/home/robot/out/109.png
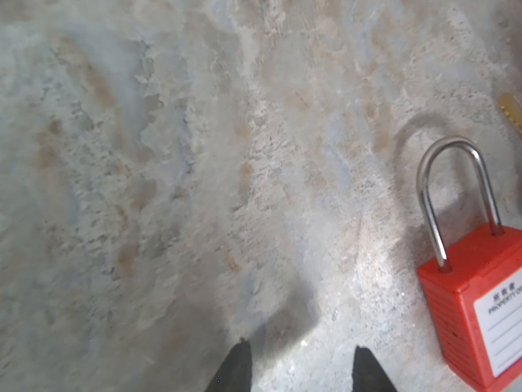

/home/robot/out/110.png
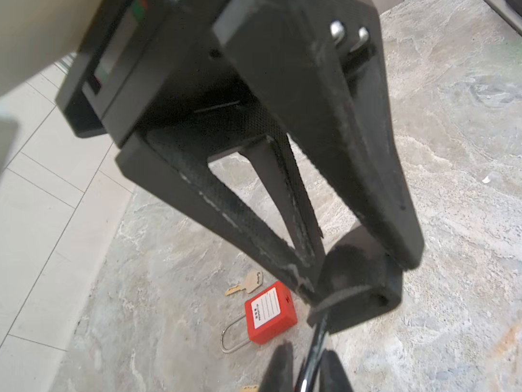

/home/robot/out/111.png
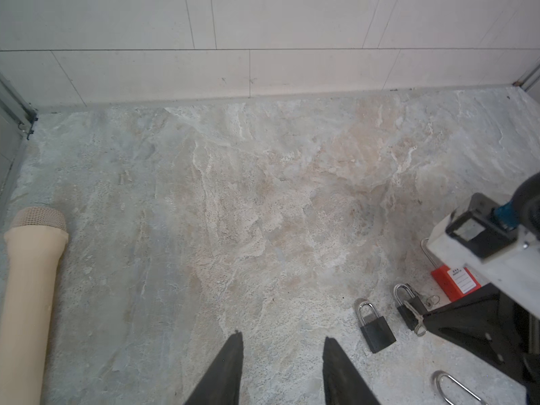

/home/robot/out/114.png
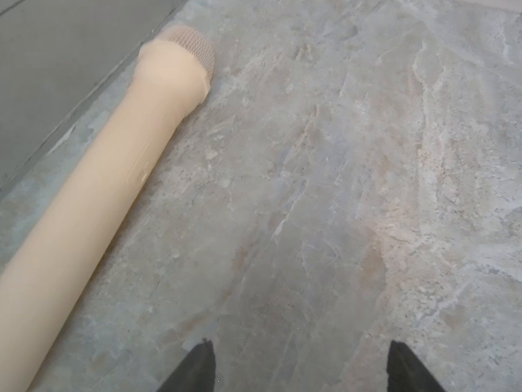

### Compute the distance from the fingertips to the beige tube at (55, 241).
The fingertips are 12.8 centimetres from the beige tube at (55, 241).

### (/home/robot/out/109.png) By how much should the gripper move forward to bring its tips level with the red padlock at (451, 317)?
About 1.9 centimetres along the axis.

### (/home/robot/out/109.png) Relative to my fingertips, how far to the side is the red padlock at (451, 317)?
Looks like 5.5 centimetres right.

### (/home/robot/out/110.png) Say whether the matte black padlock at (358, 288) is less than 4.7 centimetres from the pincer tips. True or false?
true

